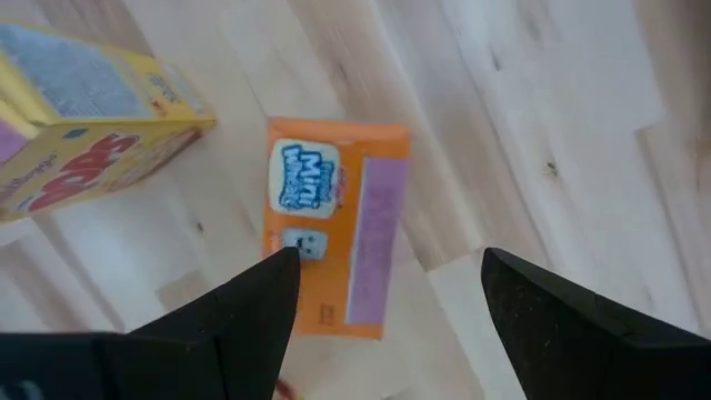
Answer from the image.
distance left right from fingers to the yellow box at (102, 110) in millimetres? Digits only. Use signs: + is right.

-103

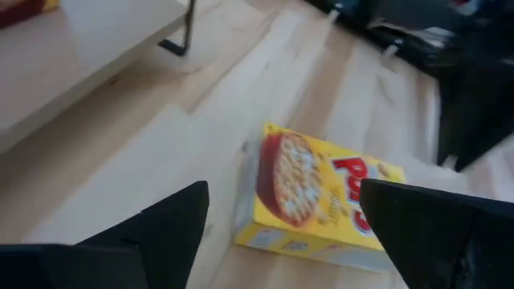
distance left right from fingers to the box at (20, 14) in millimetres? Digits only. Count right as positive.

-148

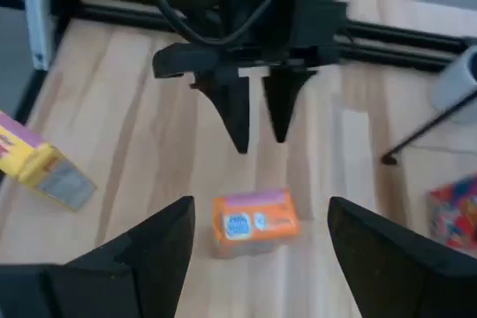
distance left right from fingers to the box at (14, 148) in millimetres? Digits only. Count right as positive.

-195

